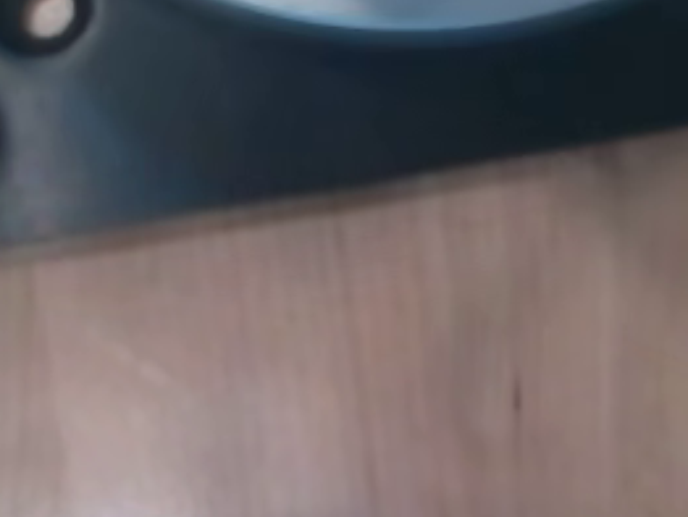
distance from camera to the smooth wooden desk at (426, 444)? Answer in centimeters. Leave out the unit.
17
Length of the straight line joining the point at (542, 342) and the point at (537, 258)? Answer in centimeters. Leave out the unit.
1
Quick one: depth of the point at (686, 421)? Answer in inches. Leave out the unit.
7
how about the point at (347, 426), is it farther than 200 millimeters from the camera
no
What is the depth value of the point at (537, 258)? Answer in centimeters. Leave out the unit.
17
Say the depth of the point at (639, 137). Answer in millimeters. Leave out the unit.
175
